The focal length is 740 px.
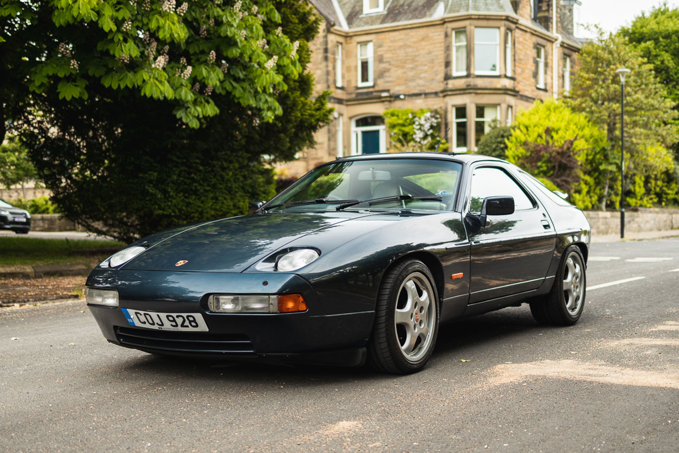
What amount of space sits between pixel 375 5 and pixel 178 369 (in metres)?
35.1

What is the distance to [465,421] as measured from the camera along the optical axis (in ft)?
12.0

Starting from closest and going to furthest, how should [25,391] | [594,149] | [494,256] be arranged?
[25,391] < [494,256] < [594,149]

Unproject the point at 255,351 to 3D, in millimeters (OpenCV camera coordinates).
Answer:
(-456, 679, 4043)

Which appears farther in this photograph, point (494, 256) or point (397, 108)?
point (397, 108)

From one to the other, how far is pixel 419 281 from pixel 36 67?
7.29m

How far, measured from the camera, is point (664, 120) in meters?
32.3

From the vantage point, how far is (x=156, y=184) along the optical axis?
510 inches

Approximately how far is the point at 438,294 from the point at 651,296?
188 inches

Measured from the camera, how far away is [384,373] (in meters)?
4.56

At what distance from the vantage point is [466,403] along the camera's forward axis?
3967mm

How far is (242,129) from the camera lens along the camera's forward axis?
13836 mm

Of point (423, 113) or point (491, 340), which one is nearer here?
point (491, 340)

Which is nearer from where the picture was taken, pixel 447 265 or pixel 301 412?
pixel 301 412

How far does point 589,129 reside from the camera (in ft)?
94.3

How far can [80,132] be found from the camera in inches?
520

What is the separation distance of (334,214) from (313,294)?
3.47ft

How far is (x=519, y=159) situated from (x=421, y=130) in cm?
892

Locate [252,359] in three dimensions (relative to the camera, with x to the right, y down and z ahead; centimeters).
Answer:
(-48, 73, 409)

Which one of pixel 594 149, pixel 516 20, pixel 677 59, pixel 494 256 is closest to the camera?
pixel 494 256

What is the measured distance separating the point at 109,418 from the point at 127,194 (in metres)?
9.70

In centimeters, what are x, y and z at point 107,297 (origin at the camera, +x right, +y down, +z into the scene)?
(-138, 42, 441)

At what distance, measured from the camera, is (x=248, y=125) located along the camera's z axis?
46.1ft
